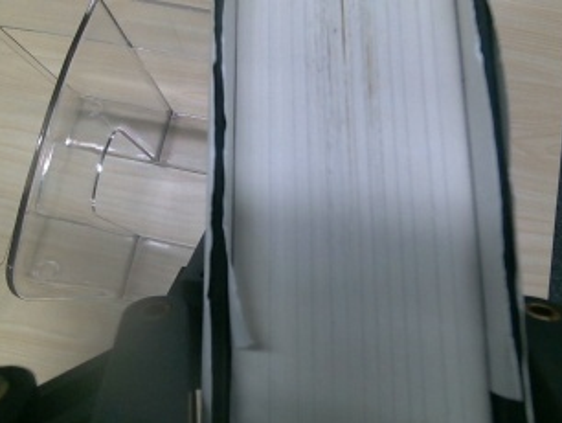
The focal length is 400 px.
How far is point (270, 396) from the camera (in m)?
0.065
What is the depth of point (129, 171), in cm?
29.7
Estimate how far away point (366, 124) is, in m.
0.069
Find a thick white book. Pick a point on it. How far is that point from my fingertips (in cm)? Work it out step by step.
Where the fingertips would meet: pixel (317, 243), depth ≈ 11.2 cm
Thick white book: pixel (362, 341), depth ≈ 6.5 cm
Forward = object depth - fingertip depth = 6.5 - 11.2 = -4.7 cm
Right of the fingertips ≈ 0.4 cm
Down from the fingertips ≈ 1.3 cm
Total distance = √(forward² + right² + down²) = √((-4.7)² + 0.4² + 1.3²) = 4.9 cm
